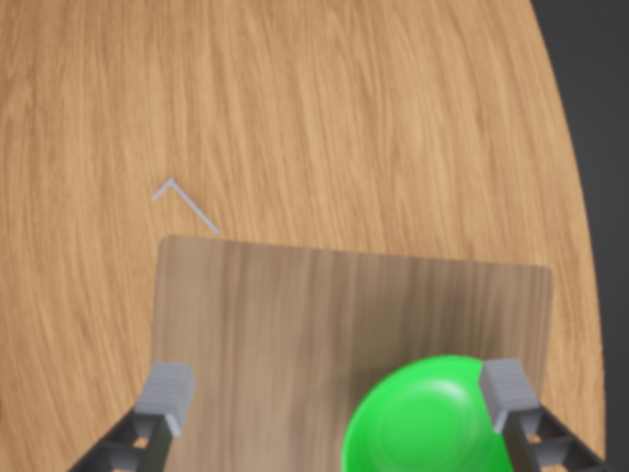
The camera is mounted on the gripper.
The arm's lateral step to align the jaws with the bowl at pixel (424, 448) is 66 millimetres right.
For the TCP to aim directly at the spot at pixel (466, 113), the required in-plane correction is 106 millimetres right and 16 millimetres up.
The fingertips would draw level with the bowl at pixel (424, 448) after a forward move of 127 millimetres.
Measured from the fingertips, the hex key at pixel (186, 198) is 231 millimetres away.
